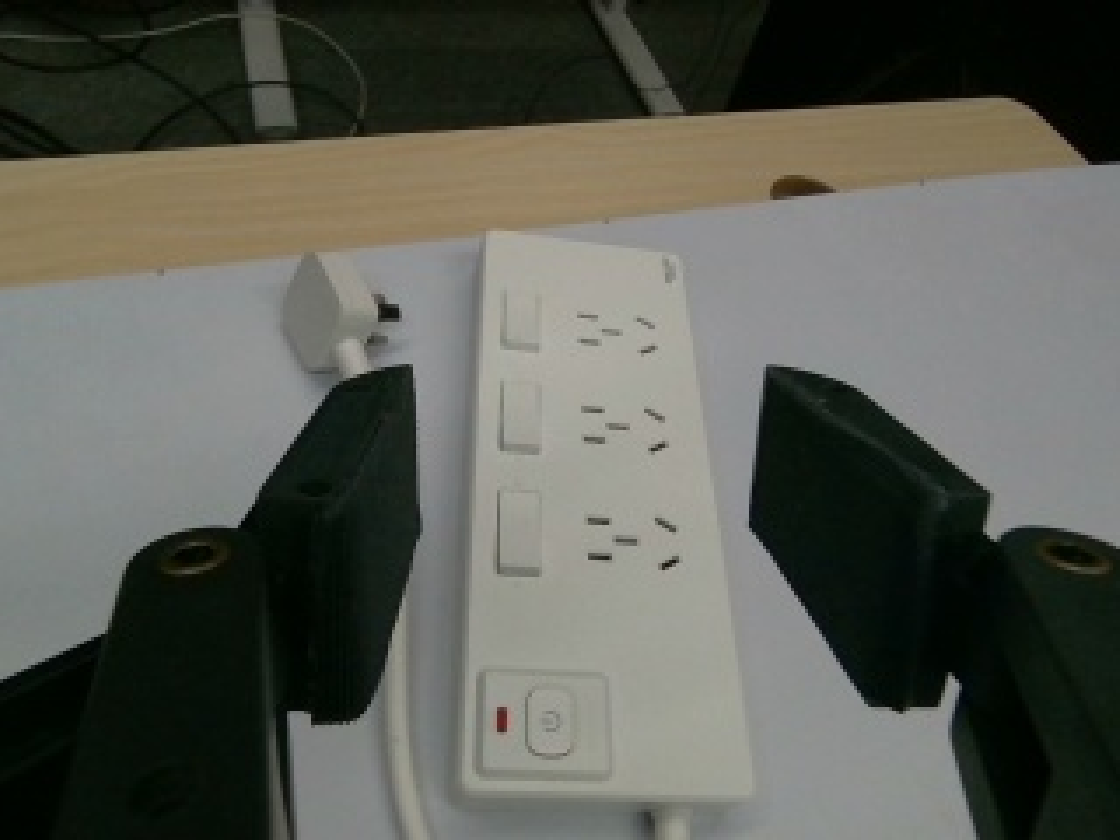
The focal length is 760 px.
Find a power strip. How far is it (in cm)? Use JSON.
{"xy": [603, 701], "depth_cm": 21.8}
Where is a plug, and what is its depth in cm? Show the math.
Position in the image: (334, 313)
Opposite edges: (306, 367), (360, 272)
Span in the image = √((360 - 306)² + (367 - 272)²) = 109 px
Actual span ≈ 4.1 cm
Depth = focal length · actual span / span in the image = 760 · 4.1 / 109 = 28.6 cm
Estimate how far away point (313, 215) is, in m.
0.355
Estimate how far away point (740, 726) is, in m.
0.222
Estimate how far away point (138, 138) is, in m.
1.242
